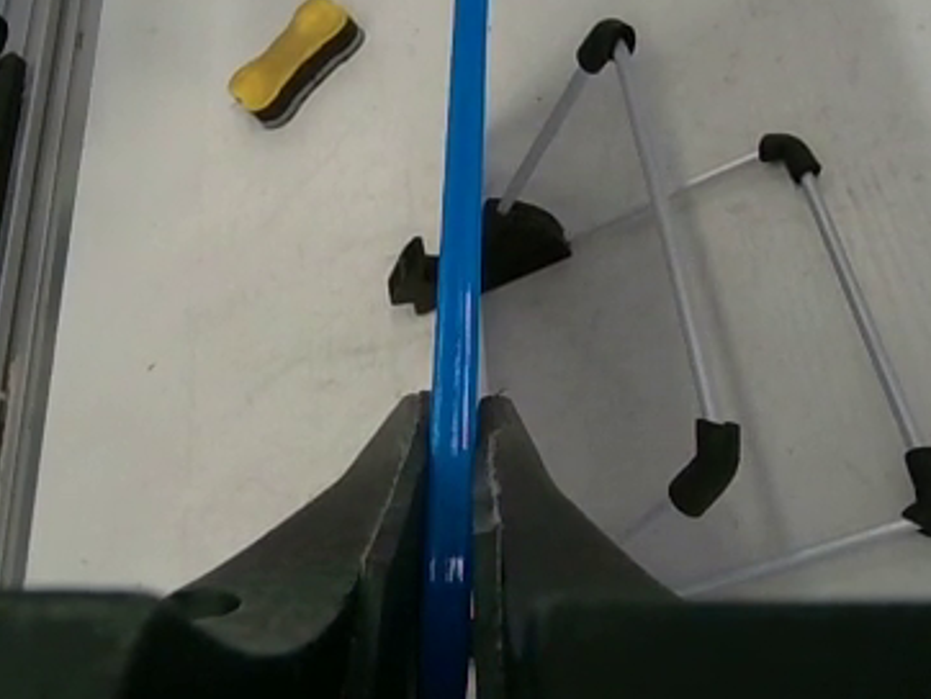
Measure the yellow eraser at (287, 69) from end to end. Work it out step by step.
Real size ≈ 7.0 cm
Opposite edges: (249, 109), (344, 11)
Apparent size = √((344 − 249)² + (109 − 11)²) = 136 px
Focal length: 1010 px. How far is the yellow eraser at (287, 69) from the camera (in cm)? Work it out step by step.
Distance = focal length × real size ÷ apparent size = 1010 × 7.0 ÷ 136 = 52.0 cm
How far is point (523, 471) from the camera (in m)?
0.117
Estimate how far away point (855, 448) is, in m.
0.323
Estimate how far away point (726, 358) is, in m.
0.357
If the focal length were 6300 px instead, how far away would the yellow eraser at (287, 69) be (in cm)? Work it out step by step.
Distance = focal length × real size ÷ apparent size = 6300 × 7.0 ÷ 136 = 324.3 cm
